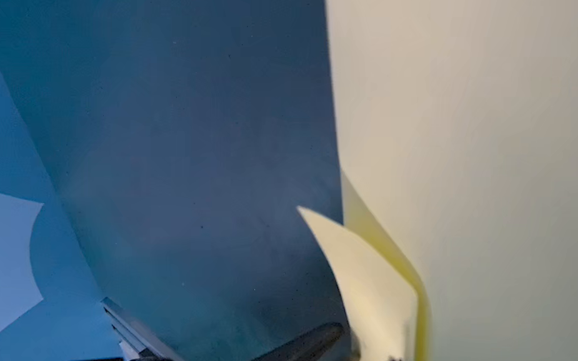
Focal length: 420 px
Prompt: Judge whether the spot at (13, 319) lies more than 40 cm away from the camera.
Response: yes

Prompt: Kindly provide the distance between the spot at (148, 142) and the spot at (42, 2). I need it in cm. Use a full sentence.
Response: The spot at (148, 142) and the spot at (42, 2) sit about 16.1 cm from each other.

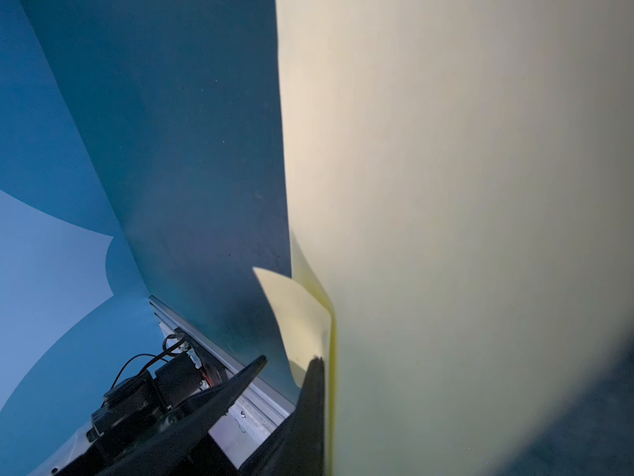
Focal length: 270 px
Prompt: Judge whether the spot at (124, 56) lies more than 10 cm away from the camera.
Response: yes

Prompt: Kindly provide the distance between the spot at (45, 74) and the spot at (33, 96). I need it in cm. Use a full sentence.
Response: The spot at (45, 74) and the spot at (33, 96) sit about 4.8 cm from each other.

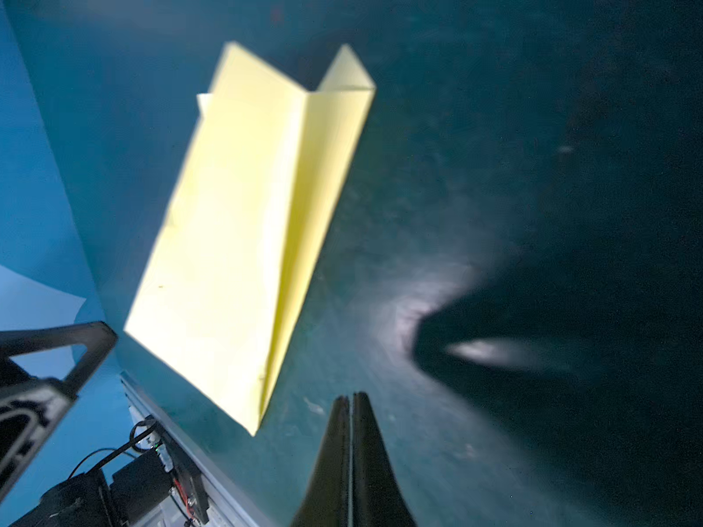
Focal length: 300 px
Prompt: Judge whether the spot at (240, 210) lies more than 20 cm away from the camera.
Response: no

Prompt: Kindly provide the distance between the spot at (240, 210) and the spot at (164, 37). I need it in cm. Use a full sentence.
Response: The spot at (240, 210) and the spot at (164, 37) sit about 11.2 cm from each other.

